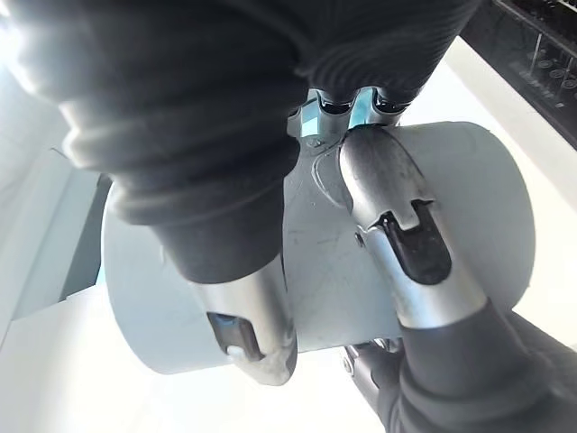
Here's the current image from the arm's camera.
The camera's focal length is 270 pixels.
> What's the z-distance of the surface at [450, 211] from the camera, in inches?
3.5 in
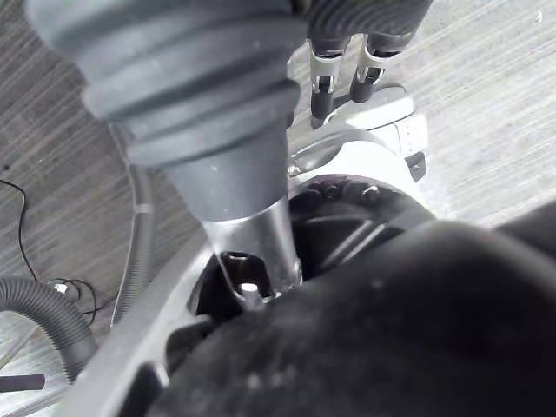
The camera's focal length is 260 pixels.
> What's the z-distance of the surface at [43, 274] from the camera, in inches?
29.0 in
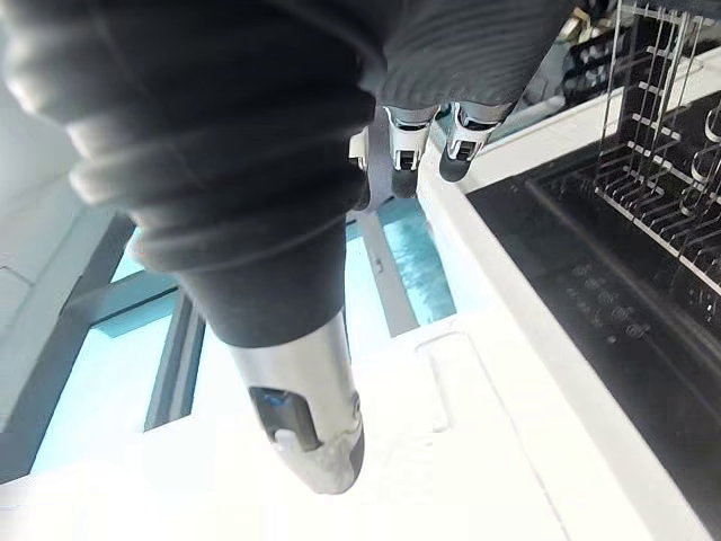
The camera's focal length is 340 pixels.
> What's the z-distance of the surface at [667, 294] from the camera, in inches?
16.5 in
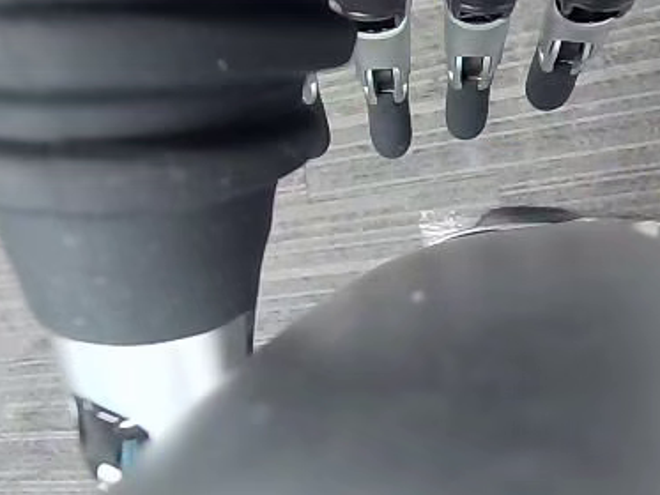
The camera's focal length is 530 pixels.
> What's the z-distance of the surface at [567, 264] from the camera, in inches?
4.0 in
